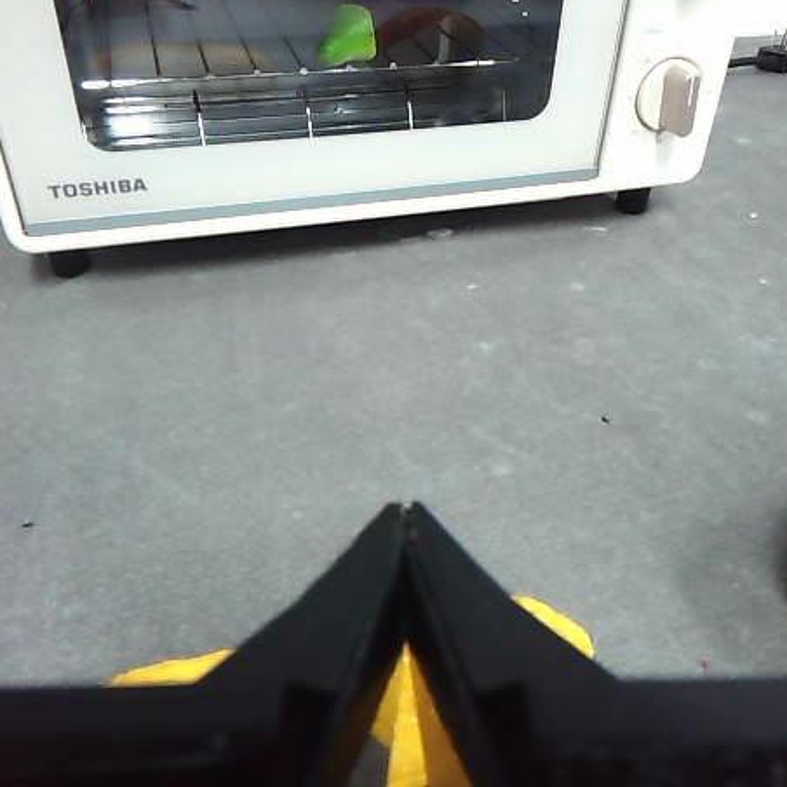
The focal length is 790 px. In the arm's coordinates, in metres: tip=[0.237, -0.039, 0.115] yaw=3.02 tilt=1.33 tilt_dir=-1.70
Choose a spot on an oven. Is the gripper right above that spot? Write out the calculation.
Oven: pixel (322, 195)
Where the gripper would land: below the picture
Error right in the picture ≈ -0.039 m
Error up in the picture ≈ 0.291 m
Picture right, in the arm's axes = (cos(yaw), sin(yaw)) = (cos(3.02), sin(3.02)) = (-0.993, 0.121)
Picture up, in the arm's axes = (-sin(yaw), cos(yaw)) = (-0.121, -0.993)
Move = error right × picture right + error up × picture up = -0.039 × (-0.993, 0.121) + 0.291 × (-0.121, -0.993) = (0.004, -0.294) m
Target = tip + move = (0.237, -0.039) + (0.004, -0.294) = (0.241, -0.333) m
Distance to move = √(0.004² + (-0.294)²) = 0.294 m
Lined up (within 0.02 m)? 0.294 ≥ 0.02, so no
